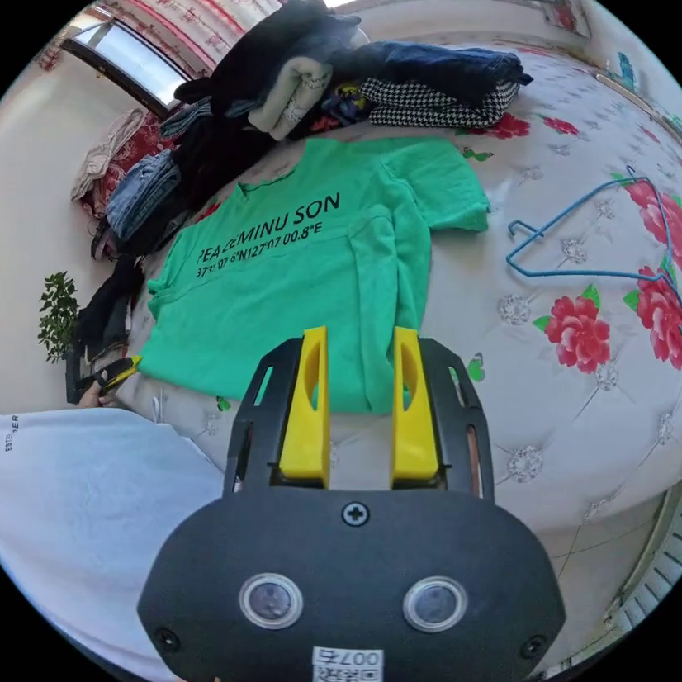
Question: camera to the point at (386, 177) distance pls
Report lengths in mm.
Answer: 315 mm

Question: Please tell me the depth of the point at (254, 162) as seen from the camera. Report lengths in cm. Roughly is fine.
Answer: 62 cm

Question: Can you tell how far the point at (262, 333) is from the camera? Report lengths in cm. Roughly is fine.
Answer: 33 cm

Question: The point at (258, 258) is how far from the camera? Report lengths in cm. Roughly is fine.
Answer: 40 cm

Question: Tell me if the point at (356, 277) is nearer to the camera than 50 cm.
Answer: yes

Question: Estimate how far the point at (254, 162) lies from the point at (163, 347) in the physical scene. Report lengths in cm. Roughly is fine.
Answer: 66 cm

